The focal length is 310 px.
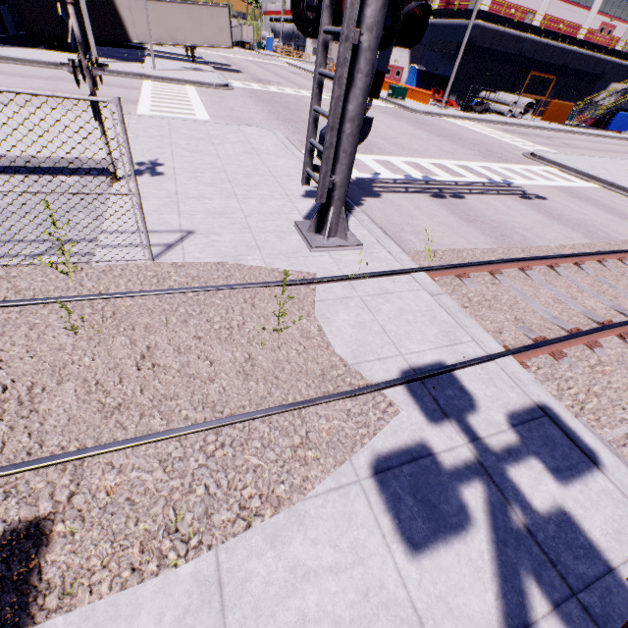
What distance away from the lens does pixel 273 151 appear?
1047 cm

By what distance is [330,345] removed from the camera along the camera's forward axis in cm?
403

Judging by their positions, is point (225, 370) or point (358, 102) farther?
point (358, 102)

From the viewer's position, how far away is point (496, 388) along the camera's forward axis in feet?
12.8

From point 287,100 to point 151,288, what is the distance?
22.4 metres

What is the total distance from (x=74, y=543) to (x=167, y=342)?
6.20 ft

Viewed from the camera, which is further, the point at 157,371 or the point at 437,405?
the point at 437,405

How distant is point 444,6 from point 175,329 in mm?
52977

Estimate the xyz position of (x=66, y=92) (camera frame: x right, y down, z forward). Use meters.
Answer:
(-10.74, -9.59, 13.61)

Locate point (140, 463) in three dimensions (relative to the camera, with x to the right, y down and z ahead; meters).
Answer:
(-1.41, 1.22, 2.56)

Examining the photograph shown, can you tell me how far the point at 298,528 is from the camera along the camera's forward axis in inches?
97.3

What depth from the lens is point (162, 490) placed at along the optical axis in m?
2.46

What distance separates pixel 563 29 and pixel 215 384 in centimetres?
5800

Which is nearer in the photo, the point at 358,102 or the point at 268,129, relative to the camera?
the point at 358,102

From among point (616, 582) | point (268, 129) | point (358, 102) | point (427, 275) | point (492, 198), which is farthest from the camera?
point (268, 129)

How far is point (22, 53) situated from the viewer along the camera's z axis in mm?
18266

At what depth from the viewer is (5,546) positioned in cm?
209

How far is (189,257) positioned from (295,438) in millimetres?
3491

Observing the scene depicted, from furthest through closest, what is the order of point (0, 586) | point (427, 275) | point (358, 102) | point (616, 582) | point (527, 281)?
point (527, 281) → point (427, 275) → point (358, 102) → point (616, 582) → point (0, 586)

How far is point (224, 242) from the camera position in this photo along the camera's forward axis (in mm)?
5578

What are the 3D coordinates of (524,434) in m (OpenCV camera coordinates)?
(2.31, 1.32, 3.45)

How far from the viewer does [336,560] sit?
7.71ft

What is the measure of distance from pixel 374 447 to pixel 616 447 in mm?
3167
